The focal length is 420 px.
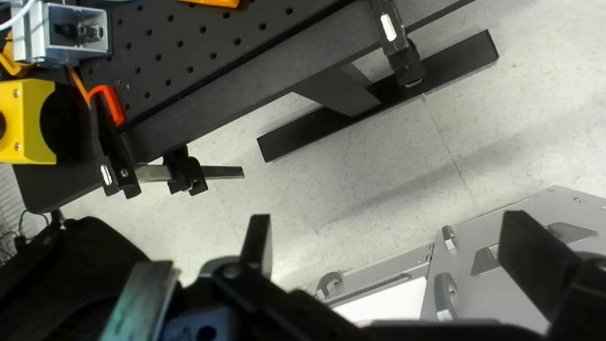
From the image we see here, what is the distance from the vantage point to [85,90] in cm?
41.5

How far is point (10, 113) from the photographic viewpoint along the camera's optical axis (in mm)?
380

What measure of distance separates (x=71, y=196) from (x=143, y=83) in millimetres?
144

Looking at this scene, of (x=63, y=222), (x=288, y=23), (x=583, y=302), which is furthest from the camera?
(x=63, y=222)

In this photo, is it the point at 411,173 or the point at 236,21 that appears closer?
the point at 236,21

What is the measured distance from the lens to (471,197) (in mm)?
970

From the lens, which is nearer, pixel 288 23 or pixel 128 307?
pixel 128 307

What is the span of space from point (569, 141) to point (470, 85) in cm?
24.2

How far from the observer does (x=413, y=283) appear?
23.63 inches

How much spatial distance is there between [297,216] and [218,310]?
1.003 m

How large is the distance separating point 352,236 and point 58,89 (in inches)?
30.87

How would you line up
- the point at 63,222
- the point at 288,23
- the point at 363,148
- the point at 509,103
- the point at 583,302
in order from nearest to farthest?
the point at 583,302, the point at 288,23, the point at 509,103, the point at 363,148, the point at 63,222

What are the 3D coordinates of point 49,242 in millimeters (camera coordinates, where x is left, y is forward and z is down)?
(668, 1127, 191)

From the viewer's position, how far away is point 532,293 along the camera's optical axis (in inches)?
5.36

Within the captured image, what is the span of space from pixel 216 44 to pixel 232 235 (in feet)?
2.886

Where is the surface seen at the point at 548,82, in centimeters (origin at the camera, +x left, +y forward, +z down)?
(-53.6, 91.8, -19.2)

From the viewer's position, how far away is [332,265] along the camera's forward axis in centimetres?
108.0

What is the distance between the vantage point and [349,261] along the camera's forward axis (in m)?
1.066

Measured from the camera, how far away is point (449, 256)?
0.750 metres

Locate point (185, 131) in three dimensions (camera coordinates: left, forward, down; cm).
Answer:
(10.5, 38.5, -3.5)

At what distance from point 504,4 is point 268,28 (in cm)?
82.0

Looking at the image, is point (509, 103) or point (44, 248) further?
point (44, 248)

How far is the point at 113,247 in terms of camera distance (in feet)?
4.021
